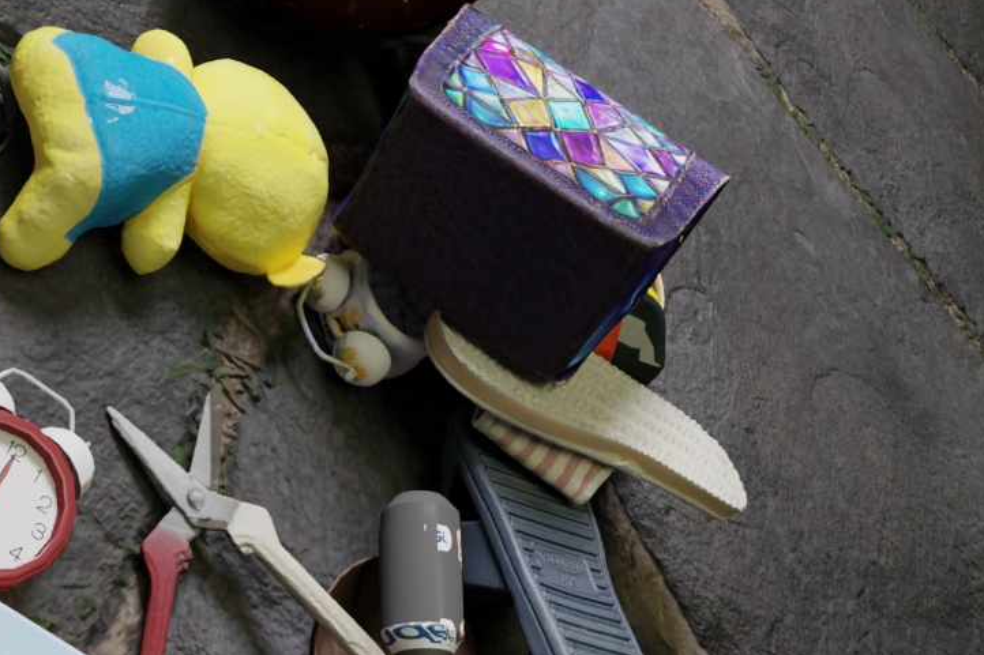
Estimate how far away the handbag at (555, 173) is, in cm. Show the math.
Opposite edges: (396, 110), (651, 285)
True span parallel to the image plane ≈ 19.6 cm
Span in the image = √((651 − 396)² + (285 − 110)²) = 309 px
Focal length ≈ 1250 px
Depth = focal length × true span / span in the image = 1250 × 19.6 / 309 = 79.3 cm
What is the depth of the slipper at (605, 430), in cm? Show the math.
Opposite edges: (425, 339), (740, 478)
True span parallel to the image plane ≈ 22.2 cm
Span in the image = √((740 − 425)² + (478 − 339)²) = 344 px
Depth = focal length × true span / span in the image = 1250 × 22.2 / 344 = 80.7 cm
